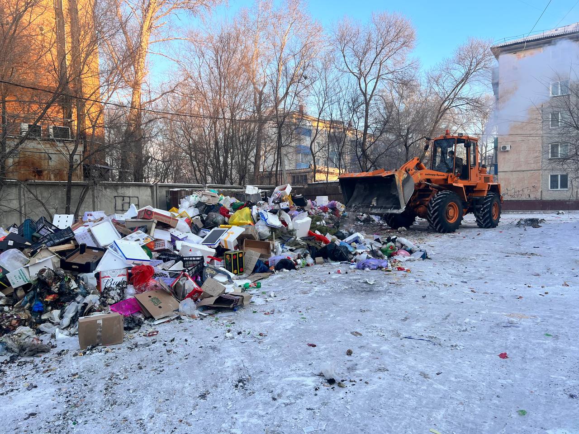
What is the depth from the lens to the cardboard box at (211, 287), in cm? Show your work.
Opposite edges: (201, 287), (225, 287)
Real span across the line of sight ~ 32.4 cm
Span in pixels = 225 - 201 = 24 px
Focal length ~ 390 px
Distance from the camera = focal length * real span / span in pixels = 390 * 32.4 / 24 = 526.5 cm
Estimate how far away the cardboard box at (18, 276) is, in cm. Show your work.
Opposite edges: (8, 280), (29, 273)
Real span across the line of sight ~ 28.7 cm
Span in pixels = sqrt((29 - 8)**2 + (280 - 273)**2) = 22 px
Distance from the camera = focal length * real span / span in pixels = 390 * 28.7 / 22 = 508.8 cm
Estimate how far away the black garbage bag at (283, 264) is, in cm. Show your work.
Opposite edges: (274, 266), (295, 265)
Real span across the line of sight ~ 39.0 cm
Span in pixels = sqrt((295 - 274)**2 + (266 - 265)**2) = 21 px
Distance from the camera = focal length * real span / span in pixels = 390 * 39.0 / 21 = 724.3 cm
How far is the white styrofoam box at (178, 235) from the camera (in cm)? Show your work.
Opposite edges: (170, 235), (187, 235)
Real span across the line of sight ~ 35.0 cm
Span in pixels = 187 - 170 = 17 px
Distance from the camera = focal length * real span / span in pixels = 390 * 35.0 / 17 = 802.9 cm
